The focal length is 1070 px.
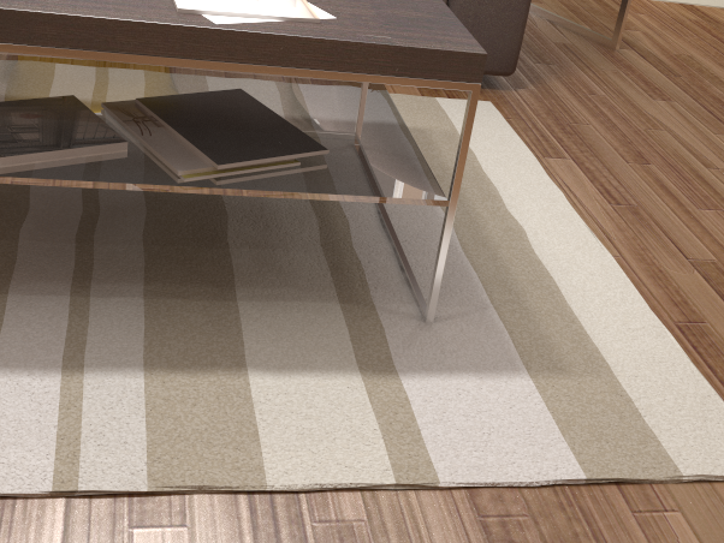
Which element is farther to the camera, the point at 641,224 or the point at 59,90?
the point at 641,224

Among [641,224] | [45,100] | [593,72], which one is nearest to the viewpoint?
[45,100]

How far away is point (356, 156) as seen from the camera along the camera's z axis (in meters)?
2.09

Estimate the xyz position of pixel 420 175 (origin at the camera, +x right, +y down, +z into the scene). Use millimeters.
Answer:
(113, -184, 2048)

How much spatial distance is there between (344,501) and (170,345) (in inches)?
18.7

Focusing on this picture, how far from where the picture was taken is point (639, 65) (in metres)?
3.93

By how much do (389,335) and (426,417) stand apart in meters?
0.25

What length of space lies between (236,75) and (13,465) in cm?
111

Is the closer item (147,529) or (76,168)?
(147,529)

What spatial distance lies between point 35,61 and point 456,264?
39.0 inches

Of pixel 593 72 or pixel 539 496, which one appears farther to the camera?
pixel 593 72

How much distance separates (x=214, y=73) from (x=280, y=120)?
1.06ft

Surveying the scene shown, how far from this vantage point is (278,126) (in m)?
2.11

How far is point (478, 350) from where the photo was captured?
6.64 feet

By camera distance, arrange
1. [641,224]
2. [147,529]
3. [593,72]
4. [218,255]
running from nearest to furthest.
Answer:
[147,529] → [218,255] → [641,224] → [593,72]

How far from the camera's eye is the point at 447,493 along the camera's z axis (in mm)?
1663

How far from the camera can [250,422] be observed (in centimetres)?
174

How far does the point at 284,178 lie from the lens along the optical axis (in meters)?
1.95

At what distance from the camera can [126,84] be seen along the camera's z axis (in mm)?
2244

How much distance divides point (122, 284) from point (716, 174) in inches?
71.3

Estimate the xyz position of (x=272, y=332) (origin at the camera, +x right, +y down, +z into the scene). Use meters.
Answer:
(-0.16, 0.11, 1.98)

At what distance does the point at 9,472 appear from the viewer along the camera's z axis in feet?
5.13

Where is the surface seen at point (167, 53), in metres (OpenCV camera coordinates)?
(-0.31, -0.35, 1.72)
